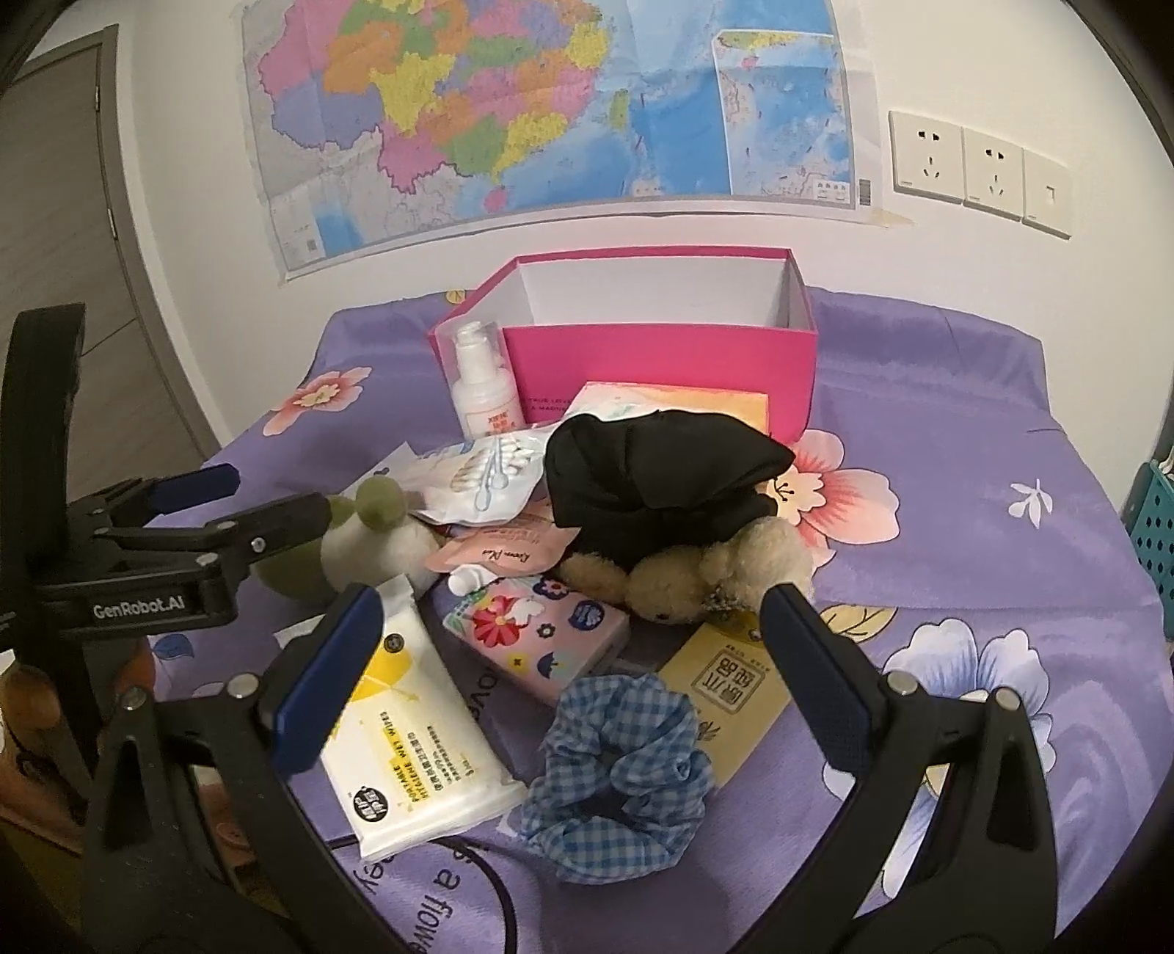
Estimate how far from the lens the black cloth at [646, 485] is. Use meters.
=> 0.167 m
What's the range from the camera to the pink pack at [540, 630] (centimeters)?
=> 19.1 cm
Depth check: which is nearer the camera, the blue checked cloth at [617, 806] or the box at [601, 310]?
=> the blue checked cloth
